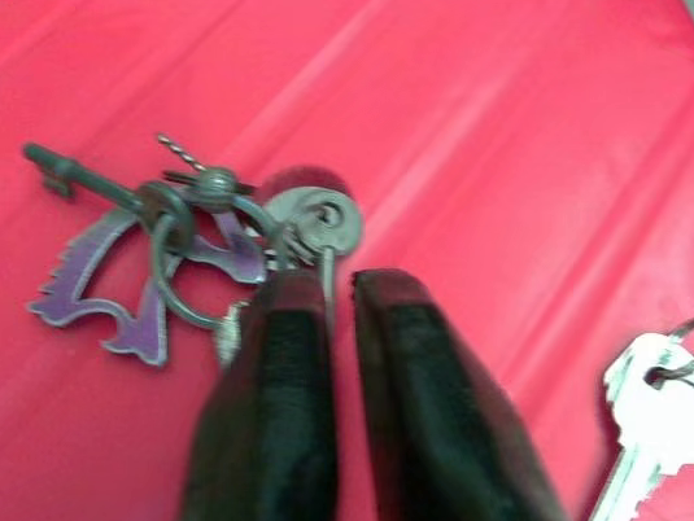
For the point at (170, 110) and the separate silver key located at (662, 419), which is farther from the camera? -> the point at (170, 110)
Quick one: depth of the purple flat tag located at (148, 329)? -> 4.9 inches
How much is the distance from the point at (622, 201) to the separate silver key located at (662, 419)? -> 2.1 inches
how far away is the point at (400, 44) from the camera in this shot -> 6.3 inches
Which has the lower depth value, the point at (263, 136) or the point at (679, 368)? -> the point at (679, 368)
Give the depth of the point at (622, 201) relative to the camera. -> 5.2 inches
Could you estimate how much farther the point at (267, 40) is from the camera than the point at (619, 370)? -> 2.0 inches
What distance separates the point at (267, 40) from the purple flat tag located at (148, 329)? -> 3.9 inches
